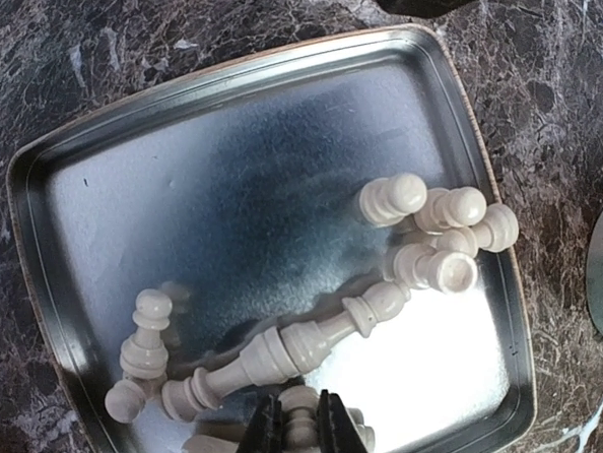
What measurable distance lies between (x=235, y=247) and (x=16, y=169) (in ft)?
0.288

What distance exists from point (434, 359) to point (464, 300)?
0.081ft

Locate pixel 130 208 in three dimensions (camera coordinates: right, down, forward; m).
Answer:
(-0.060, -0.006, 0.112)

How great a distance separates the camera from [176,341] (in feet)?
0.365

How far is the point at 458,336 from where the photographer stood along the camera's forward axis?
0.389 feet

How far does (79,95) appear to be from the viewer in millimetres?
111

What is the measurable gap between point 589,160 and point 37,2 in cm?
27.9

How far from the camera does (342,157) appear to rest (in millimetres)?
118

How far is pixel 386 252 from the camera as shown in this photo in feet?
0.387

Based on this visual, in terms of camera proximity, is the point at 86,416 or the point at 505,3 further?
the point at 505,3

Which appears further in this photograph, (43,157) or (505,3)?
(505,3)

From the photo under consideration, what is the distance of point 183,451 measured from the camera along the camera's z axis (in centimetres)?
10.0

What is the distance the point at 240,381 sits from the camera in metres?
0.098

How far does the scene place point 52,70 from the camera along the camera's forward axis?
11.0cm

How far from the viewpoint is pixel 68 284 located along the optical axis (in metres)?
0.108

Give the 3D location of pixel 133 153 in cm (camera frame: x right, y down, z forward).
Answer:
(-5.9, -2.6, 11.2)

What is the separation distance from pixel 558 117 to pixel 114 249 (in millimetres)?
195

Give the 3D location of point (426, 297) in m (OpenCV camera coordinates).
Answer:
(0.045, 0.025, 0.118)

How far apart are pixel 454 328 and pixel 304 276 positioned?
6.1cm

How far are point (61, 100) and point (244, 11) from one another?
8.1cm
